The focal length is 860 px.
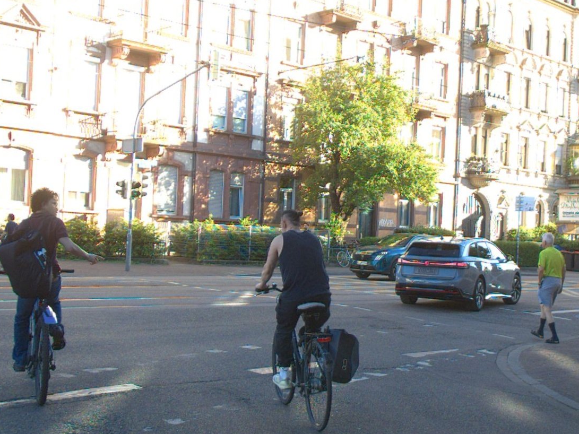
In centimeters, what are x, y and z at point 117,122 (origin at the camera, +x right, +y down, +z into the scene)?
(-695, -362, 3504)

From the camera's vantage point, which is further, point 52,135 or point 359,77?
point 359,77

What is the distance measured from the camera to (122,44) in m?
34.3

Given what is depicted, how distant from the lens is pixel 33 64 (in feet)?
107

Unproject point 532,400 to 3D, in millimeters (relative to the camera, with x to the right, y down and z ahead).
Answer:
(2572, 1856, 8941)

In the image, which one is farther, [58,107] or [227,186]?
[227,186]

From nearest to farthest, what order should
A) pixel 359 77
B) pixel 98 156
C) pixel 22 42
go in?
pixel 22 42 → pixel 98 156 → pixel 359 77

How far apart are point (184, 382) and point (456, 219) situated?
141ft

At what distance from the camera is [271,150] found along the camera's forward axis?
40686 mm

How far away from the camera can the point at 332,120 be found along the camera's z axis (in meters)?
36.2

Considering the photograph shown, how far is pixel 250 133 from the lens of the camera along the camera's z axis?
39.5 meters

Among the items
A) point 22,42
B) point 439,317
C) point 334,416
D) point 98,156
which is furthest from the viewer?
point 98,156

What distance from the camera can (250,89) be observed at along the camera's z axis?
39.7m

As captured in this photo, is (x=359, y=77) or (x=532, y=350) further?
(x=359, y=77)

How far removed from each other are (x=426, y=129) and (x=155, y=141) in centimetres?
1875

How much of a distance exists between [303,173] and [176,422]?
3542 cm

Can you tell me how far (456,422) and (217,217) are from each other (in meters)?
31.4

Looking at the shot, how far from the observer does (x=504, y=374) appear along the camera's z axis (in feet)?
34.9

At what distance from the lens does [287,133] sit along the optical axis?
41.7 metres

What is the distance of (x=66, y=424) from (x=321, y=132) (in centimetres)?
3167

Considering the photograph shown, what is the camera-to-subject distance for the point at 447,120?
163 feet

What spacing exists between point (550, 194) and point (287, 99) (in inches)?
945

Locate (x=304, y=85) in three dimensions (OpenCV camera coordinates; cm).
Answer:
(68, -546, 3730)
